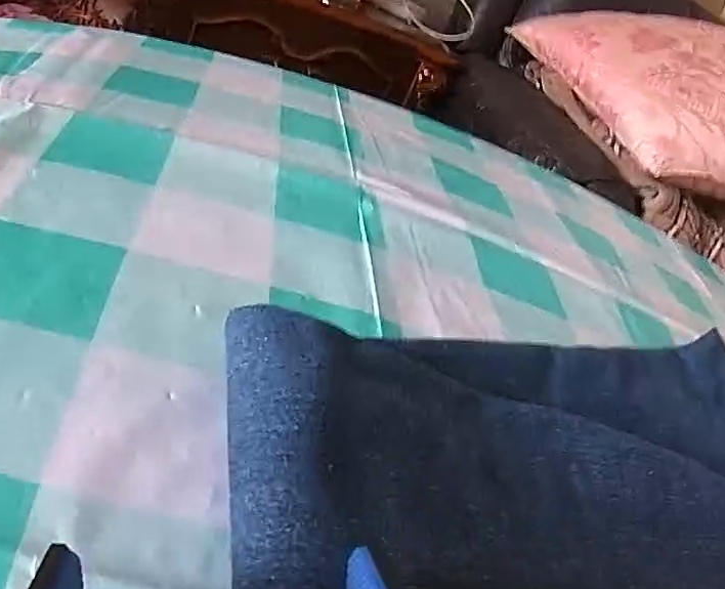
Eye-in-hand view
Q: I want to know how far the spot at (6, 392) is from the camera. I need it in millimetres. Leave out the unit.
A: 155
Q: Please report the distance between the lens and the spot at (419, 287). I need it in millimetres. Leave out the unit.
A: 291
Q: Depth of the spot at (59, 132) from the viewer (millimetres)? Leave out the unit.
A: 284
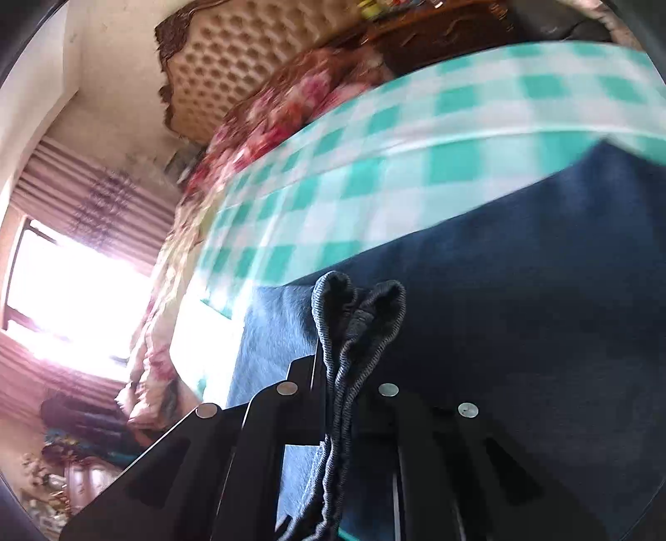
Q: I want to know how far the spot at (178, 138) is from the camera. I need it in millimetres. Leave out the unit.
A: 1844
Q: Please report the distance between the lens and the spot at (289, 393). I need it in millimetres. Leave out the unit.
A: 77
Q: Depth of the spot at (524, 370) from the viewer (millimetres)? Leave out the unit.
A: 104
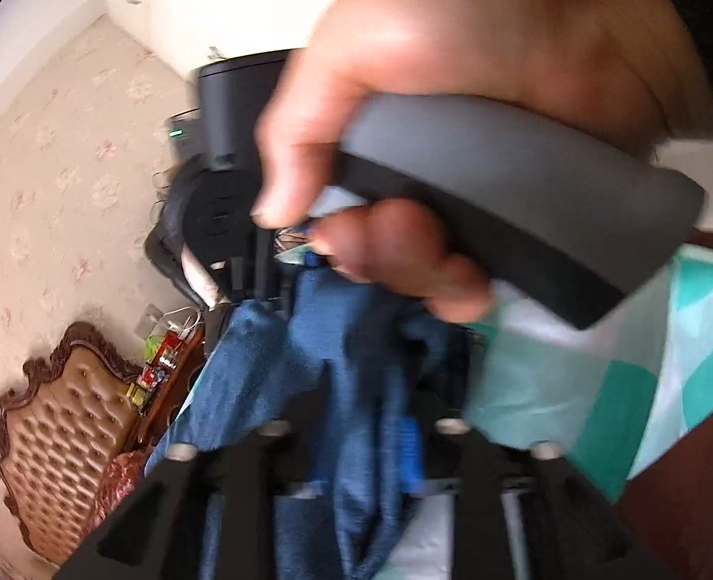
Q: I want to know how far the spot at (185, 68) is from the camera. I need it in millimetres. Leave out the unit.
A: 1080
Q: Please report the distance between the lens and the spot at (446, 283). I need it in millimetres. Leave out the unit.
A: 72
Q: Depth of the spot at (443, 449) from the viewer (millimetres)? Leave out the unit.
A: 72
